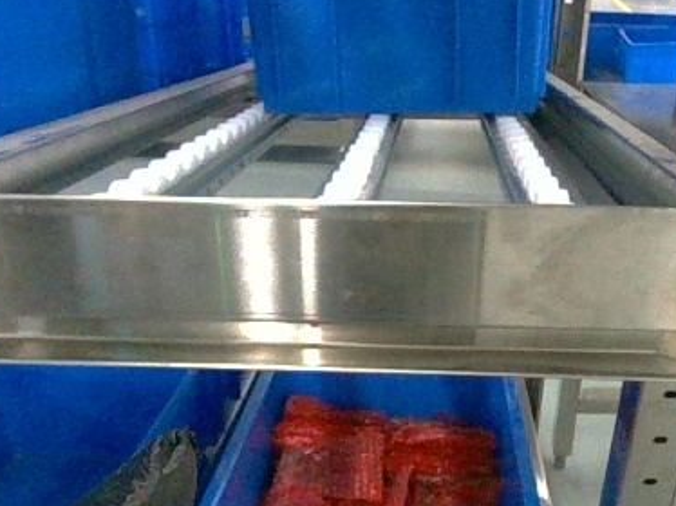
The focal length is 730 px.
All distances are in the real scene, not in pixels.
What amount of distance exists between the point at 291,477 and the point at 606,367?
0.606 m

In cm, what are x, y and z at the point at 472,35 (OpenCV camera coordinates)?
(14.6, -23.5, 79.0)

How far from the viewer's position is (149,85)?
917 mm

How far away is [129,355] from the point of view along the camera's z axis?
1.381ft

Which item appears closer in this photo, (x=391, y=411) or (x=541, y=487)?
(x=541, y=487)

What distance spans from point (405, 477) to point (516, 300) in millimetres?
570

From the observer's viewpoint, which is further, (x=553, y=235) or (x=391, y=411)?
(x=391, y=411)

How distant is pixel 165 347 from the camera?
1.383ft

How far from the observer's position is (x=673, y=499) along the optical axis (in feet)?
2.037

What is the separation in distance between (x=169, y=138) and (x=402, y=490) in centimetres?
48.4

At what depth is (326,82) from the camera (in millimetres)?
839

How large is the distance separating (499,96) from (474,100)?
0.028m

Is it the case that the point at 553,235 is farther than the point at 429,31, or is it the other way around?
the point at 429,31

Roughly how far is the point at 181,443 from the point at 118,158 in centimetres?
61.8

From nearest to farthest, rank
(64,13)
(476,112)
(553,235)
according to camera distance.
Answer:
1. (553,235)
2. (64,13)
3. (476,112)

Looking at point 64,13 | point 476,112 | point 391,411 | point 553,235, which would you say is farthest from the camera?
point 391,411

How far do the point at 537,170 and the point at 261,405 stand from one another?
20.36 inches

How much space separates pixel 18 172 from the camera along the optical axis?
0.524 meters

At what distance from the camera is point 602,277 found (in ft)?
1.211

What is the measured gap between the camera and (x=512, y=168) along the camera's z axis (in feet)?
2.005

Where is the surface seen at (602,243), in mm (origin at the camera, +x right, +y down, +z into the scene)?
(136, -5, 363)

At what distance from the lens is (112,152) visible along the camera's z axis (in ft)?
2.241

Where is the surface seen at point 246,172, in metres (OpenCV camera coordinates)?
(-0.092, -0.082, 0.774)
